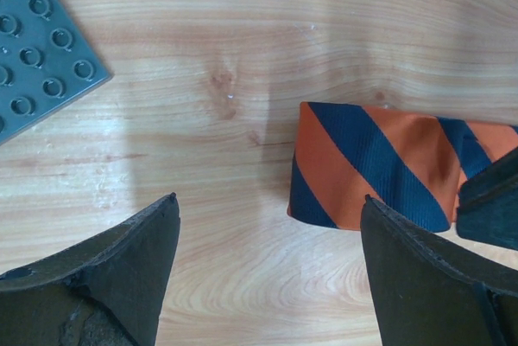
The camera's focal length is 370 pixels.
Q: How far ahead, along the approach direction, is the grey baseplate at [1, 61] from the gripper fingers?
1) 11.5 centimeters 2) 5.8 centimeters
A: 2
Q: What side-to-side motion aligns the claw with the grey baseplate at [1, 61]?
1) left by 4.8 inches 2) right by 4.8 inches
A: 1
